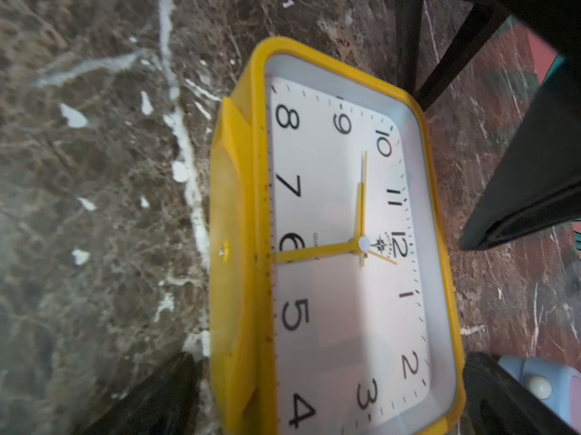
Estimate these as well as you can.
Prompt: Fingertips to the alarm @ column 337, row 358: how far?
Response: 0.6 centimetres

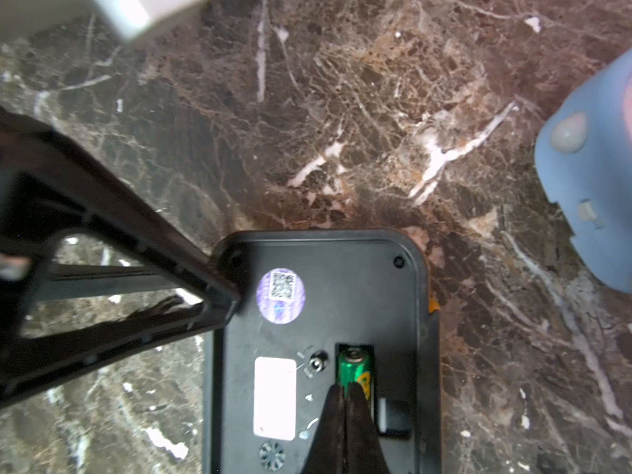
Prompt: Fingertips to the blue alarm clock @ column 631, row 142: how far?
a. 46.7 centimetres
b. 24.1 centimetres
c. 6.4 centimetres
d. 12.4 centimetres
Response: d.

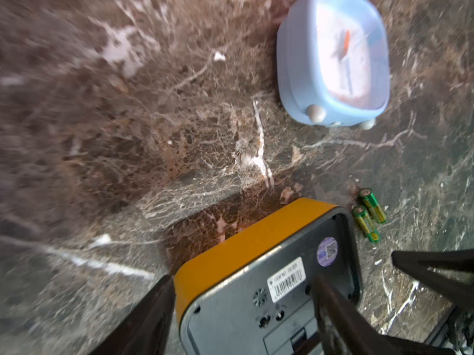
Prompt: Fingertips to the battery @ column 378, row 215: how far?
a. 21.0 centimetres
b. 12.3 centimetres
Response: a.

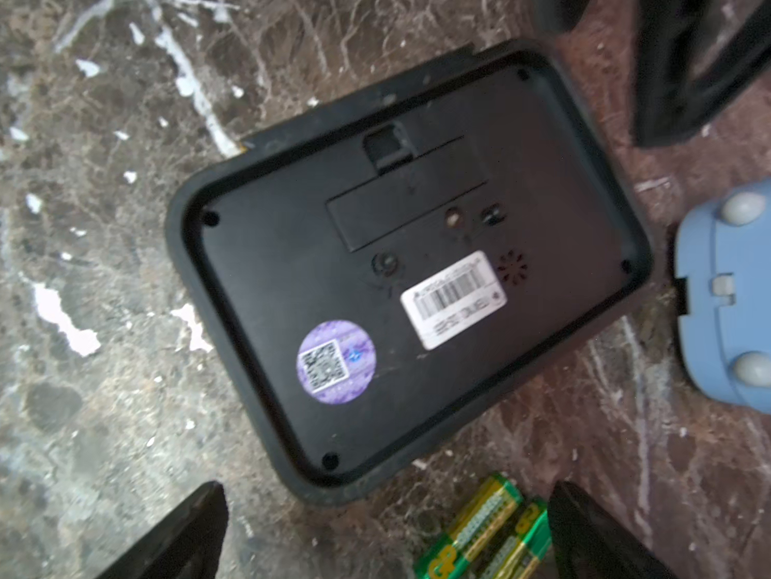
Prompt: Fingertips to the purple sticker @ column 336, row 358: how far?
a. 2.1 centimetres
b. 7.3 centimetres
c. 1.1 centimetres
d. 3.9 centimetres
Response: d.

